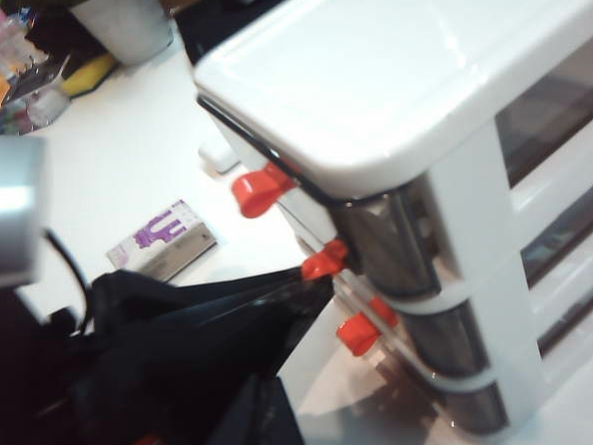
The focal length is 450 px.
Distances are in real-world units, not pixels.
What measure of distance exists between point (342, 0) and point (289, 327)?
0.438 feet

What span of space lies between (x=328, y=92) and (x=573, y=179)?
0.078 m

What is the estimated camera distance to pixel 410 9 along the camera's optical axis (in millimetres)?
150

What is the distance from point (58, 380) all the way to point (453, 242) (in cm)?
13.2

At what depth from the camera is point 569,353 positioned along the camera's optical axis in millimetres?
195

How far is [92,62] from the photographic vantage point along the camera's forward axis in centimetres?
93.0

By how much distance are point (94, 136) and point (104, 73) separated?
293 mm

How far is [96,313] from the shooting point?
0.578ft

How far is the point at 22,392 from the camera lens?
145 millimetres

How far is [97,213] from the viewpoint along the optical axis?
50.6cm

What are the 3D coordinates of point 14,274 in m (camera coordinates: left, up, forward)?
(0.076, -0.014, 0.126)

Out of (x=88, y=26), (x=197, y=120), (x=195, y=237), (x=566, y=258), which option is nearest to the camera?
(x=566, y=258)

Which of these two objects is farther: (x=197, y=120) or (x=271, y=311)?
(x=197, y=120)

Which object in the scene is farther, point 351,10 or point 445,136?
point 351,10

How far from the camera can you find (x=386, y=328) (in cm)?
20.3

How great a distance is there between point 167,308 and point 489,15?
0.495 feet

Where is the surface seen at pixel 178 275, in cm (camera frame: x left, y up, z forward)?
(9.4, -4.2, 36.7)

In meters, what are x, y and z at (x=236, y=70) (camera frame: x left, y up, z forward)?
(0.023, 0.059, 0.176)

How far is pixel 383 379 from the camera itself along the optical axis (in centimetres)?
23.5

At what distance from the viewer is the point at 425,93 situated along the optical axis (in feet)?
0.356

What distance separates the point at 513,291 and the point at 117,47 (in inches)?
35.45

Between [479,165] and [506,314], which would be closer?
[479,165]

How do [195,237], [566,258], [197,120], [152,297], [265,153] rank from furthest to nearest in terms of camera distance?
[197,120] > [195,237] > [152,297] > [566,258] > [265,153]
